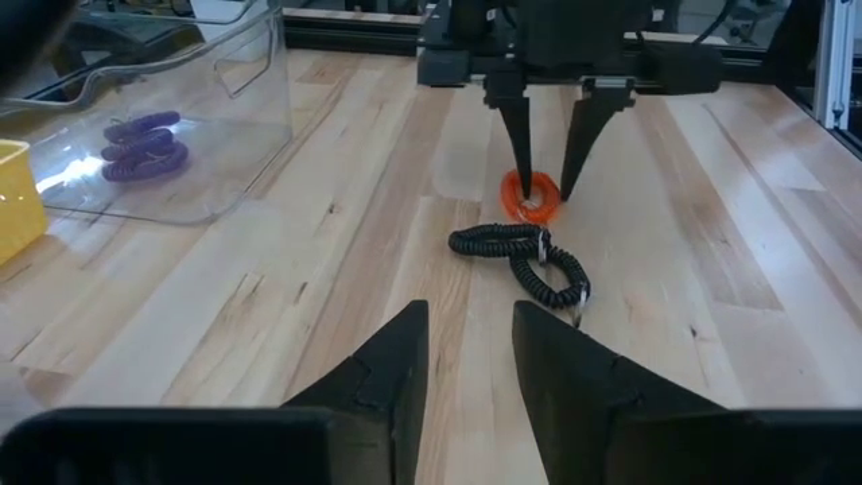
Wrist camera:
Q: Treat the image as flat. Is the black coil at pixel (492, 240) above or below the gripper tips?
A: Above
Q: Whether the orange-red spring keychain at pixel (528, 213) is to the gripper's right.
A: Yep
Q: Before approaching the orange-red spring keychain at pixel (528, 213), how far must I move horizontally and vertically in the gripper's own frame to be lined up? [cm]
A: Right by 5.5 cm / down by 2.7 cm
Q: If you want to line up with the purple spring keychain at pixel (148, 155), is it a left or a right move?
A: Left
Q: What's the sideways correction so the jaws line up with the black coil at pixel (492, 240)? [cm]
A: Right by 2.6 cm
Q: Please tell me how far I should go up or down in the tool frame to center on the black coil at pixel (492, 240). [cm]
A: Down by 3.6 cm
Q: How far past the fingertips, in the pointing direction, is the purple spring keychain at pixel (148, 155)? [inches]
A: Approximately 9.6 in
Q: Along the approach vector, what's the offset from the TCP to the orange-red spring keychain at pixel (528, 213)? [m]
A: Approximately 0.199 m
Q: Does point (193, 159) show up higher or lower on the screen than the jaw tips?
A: Higher
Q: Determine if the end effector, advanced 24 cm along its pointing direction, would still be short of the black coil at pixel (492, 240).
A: Nope
